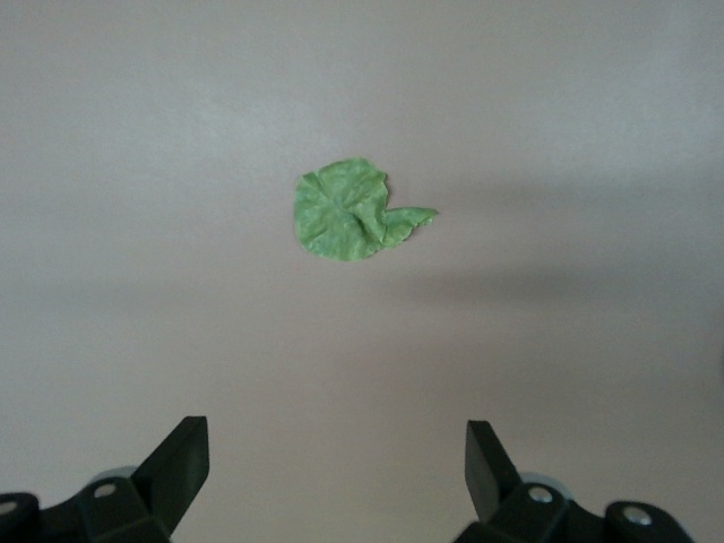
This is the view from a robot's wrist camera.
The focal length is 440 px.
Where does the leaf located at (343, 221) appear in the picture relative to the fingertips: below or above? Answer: above
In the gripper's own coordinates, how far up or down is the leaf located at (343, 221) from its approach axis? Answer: up by 3.7 in
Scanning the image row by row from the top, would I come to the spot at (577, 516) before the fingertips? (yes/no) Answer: no
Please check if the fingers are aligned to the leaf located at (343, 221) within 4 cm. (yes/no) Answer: no
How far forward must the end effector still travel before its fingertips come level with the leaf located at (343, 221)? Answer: about 12.4 in
